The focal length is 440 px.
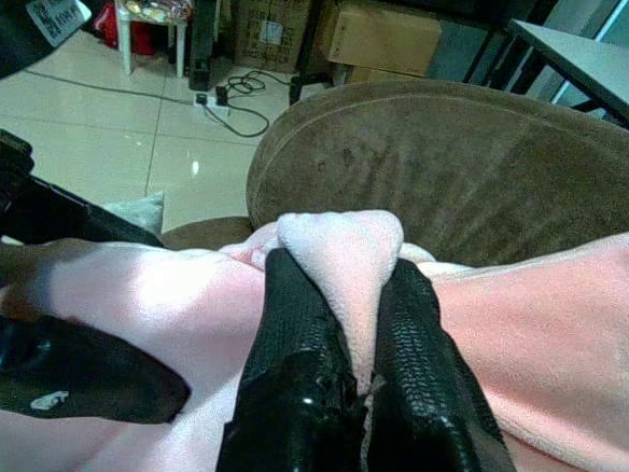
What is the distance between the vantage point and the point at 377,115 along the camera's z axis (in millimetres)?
609

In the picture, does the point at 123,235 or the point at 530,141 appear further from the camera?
the point at 530,141

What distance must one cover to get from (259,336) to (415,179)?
0.565 m

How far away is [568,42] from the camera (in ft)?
2.838

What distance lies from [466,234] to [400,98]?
0.210 m

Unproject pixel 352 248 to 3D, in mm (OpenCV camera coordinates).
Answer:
(7, 2, 78)

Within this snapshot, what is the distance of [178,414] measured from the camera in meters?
0.122

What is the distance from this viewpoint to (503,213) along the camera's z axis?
0.545 m

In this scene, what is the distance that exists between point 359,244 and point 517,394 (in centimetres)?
5.1

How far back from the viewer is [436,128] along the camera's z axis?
0.592 m

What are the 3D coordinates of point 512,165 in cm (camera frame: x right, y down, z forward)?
(25.0, -8.9, 55.4)

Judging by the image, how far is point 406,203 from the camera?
61.5 centimetres

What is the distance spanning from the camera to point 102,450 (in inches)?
4.71

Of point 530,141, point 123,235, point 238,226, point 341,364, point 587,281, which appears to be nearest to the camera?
point 341,364

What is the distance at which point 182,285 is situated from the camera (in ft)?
0.391

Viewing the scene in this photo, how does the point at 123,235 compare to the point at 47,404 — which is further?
the point at 123,235

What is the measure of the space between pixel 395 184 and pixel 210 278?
0.519 m

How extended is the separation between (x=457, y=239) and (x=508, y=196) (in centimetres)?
8.4

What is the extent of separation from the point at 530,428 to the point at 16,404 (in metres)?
0.118

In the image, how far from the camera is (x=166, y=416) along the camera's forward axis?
0.396 feet

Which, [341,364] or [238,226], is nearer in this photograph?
[341,364]

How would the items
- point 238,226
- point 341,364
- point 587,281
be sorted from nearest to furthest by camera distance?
1. point 341,364
2. point 587,281
3. point 238,226

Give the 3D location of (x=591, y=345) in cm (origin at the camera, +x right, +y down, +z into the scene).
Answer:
(5.6, 2.2, 8.9)
